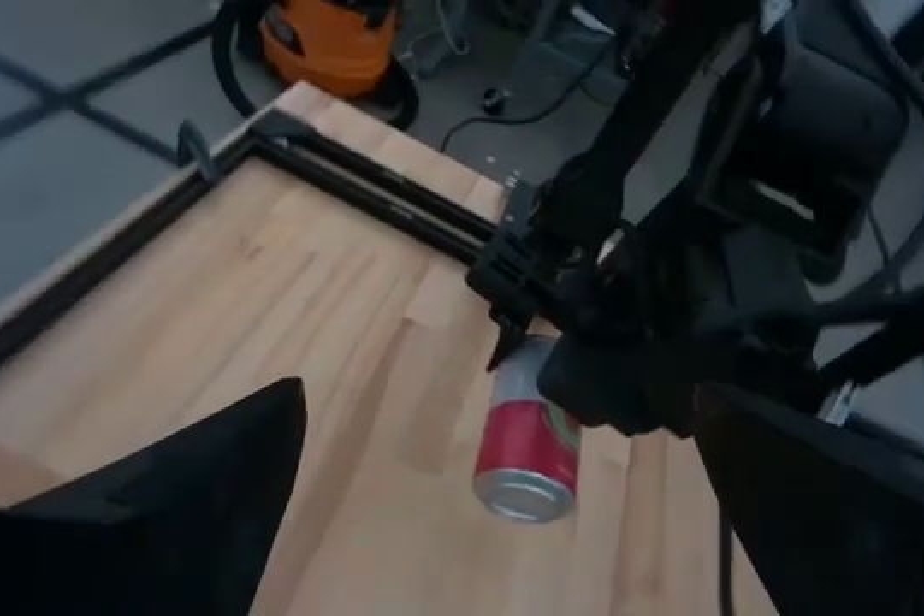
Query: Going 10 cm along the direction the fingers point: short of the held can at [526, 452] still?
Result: Yes.
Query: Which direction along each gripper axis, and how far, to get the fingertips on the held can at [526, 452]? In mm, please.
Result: Right 29 mm, then down 139 mm, then forward 190 mm.
